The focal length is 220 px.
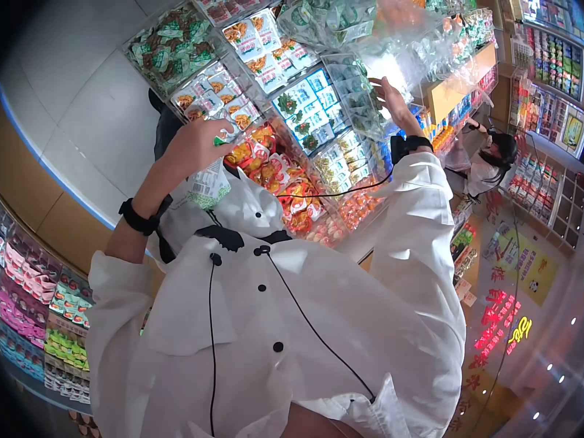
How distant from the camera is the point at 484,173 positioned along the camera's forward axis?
3.574 feet

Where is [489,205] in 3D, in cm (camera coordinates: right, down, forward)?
(258.3, -18.2, 208.4)

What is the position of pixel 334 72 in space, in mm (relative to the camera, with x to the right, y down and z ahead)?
(113, -422, 532)

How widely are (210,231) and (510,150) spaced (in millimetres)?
1597

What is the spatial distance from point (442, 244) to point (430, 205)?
81 mm

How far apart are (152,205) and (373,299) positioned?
0.330 m

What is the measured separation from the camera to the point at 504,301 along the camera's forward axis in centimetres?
237.5

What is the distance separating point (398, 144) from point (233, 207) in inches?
14.69

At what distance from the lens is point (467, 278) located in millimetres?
2084

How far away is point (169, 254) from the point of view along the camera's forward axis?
34.5 centimetres

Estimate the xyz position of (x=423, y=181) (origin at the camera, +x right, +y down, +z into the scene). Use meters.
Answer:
(0.224, -0.065, 0.333)

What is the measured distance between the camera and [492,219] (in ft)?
6.697

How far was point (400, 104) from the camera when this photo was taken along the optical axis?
1.350 feet

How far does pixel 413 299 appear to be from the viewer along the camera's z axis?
0.247 metres

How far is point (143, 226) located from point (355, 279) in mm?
319

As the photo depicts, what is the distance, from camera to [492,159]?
98.8 cm

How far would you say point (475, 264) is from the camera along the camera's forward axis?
2073 mm

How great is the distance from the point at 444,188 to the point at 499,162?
4.108 ft
